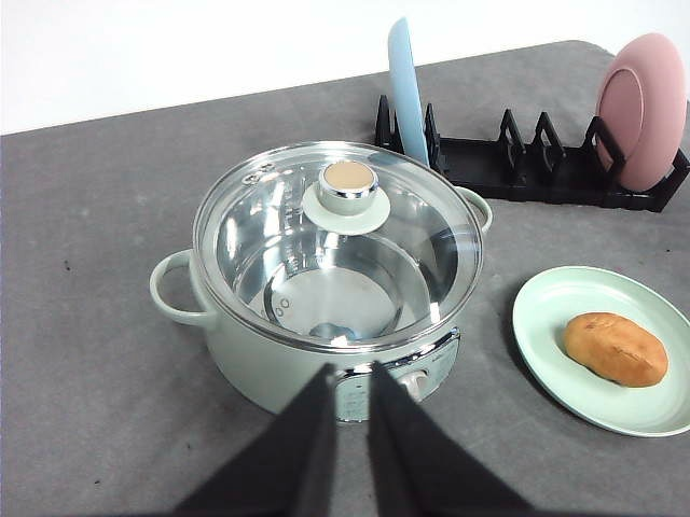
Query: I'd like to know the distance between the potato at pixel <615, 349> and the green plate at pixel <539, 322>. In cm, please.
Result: 8.8 cm
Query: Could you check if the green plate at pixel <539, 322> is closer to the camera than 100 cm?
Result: yes
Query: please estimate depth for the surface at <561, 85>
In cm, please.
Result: 95.1 cm
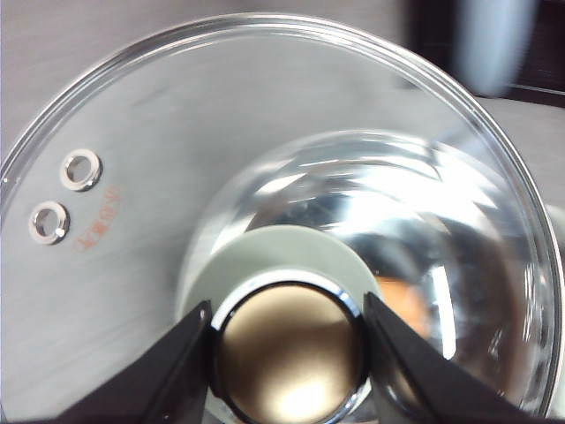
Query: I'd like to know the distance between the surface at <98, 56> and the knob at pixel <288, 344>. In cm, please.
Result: 40.8 cm
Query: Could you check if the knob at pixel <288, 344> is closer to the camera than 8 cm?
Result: no
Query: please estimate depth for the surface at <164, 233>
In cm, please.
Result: 38.6 cm
